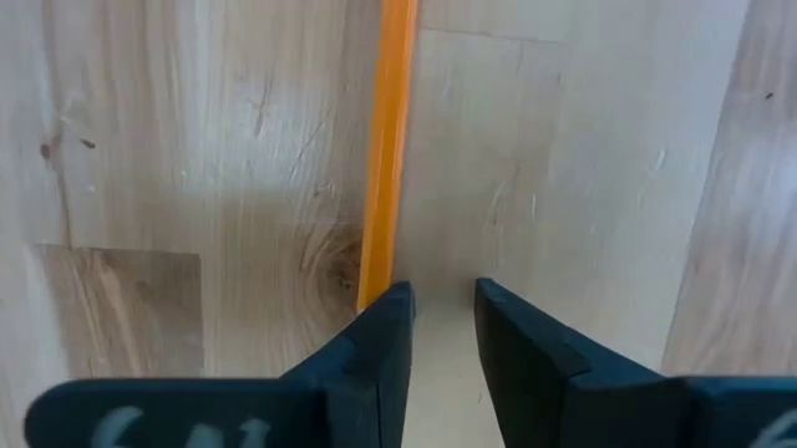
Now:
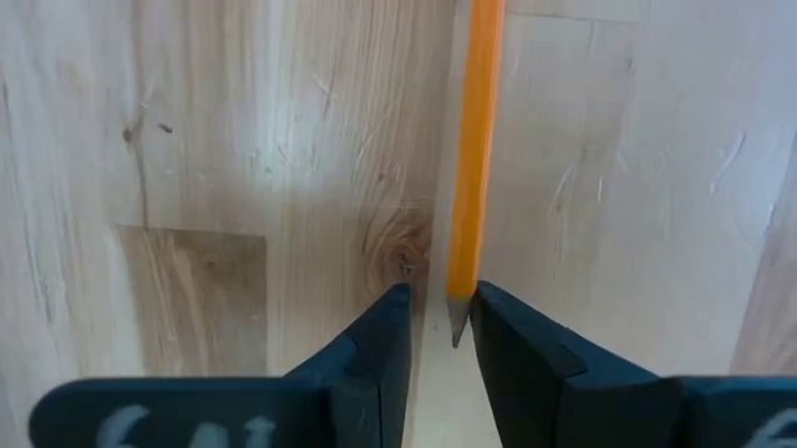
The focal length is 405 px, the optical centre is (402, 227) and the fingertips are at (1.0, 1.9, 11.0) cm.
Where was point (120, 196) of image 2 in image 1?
[39, 214]
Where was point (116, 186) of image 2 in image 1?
[34, 203]
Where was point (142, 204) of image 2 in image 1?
[64, 223]
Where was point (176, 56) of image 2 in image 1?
[94, 63]
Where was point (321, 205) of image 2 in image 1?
[256, 223]
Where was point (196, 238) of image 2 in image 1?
[124, 257]
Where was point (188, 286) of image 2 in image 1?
[118, 307]
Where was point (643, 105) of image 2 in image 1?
[572, 120]
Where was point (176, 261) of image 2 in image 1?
[103, 282]
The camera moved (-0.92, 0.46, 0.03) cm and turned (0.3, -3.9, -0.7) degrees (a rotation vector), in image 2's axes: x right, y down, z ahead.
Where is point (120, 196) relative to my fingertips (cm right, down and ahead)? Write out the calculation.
In image 1: (39, 214)
Lens distortion: small
With the camera's turn undone = (39, 214) rotated by (-0.3, 3.9, 0.7) degrees = (86, 213)
Shift in x = 86 - 120 = -34 px
Pixels from centre = 86 - 402 = -316 px
Depth = (focal length * move right - pixels from centre * move ahead) / shift = (405 * (-0.92) - (-316) * 0.03) / (-34) = (-372.6 - (-9.48)) / (-34) = -363.12 / (-34) = 10.7 cm
Right of the camera ~ -7.6 cm
Down from the camera ~ -0.9 cm
From the fingertips = (right, down, depth) - fingertips = (-7.6, -0.9, 10.7) - (1.0, 1.9, 11.0) = (-8.6, -2.8, -0.3) cm
If I closed now, would that point be between the fingertips? no
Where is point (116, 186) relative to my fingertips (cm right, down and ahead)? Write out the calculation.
In image 1: (34, 203)
Lens distortion: small
With the camera's turn undone = (34, 203) rotated by (-0.3, 3.9, 0.7) degrees = (82, 202)
Shift in x = 82 - 116 = -34 px
Pixels from centre = 82 - 402 = -320 px
Depth = (focal length * move right - pixels from centre * move ahead) / shift = (405 * (-0.92) - (-320) * 0.03) / (-34) = (-372.6 - (-9.6)) / (-34) = -363 / (-34) = 10.7 cm
Right of the camera = (x - centre x) * depth / focal length = (116 - 402) * 10.7 / 405 = -7.6 cm
Down from the camera = (y - centre y) * depth / focal length = (186 - 227) * 10.7 / 405 = -1.1 cm
From the fingertips = (right, down, depth) - fingertips = (-7.6, -1.1, 10.7) - (1.0, 1.9, 11.0) = (-8.6, -3.0, -0.3) cm
If I closed now, would that point be between the fingertips? no
